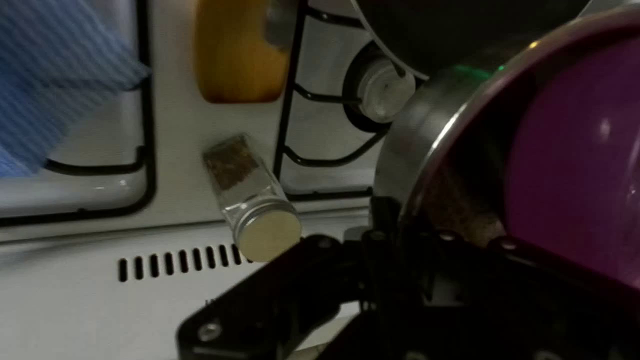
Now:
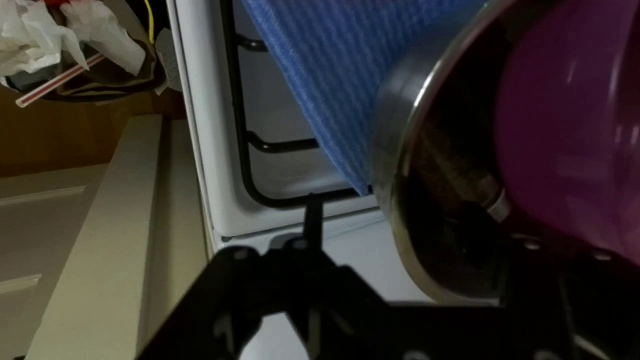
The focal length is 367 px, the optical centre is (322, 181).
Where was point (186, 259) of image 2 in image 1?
out of view
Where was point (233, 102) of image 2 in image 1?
out of view
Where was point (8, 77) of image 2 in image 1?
out of view
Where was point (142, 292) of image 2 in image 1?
out of view
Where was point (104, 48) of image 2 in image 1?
out of view
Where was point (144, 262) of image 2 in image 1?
out of view
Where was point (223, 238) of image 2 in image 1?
out of view
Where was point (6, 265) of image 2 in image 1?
out of view
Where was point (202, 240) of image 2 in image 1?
out of view
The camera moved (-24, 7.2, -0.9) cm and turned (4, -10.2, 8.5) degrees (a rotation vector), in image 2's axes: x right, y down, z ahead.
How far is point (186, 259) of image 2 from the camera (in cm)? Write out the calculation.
Match in image 1: out of view, so can't triangulate
Estimated depth ≈ 46.1 cm
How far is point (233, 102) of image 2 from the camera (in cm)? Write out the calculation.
Match in image 1: out of view, so can't triangulate
Estimated depth ≈ 22.7 cm
